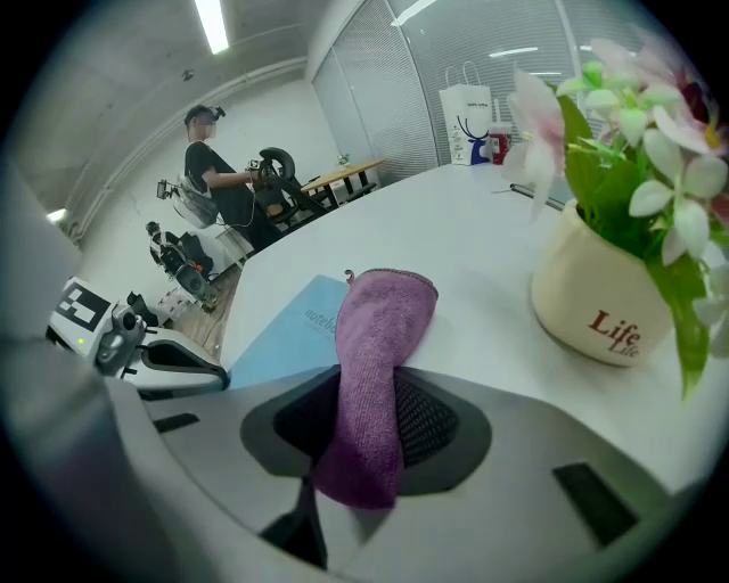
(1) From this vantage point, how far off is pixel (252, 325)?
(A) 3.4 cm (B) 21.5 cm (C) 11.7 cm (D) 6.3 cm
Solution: (B) 21.5 cm
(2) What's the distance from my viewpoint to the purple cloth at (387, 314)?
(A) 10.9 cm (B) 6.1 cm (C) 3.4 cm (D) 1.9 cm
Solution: (A) 10.9 cm
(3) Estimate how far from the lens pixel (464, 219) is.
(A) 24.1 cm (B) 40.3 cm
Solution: (A) 24.1 cm
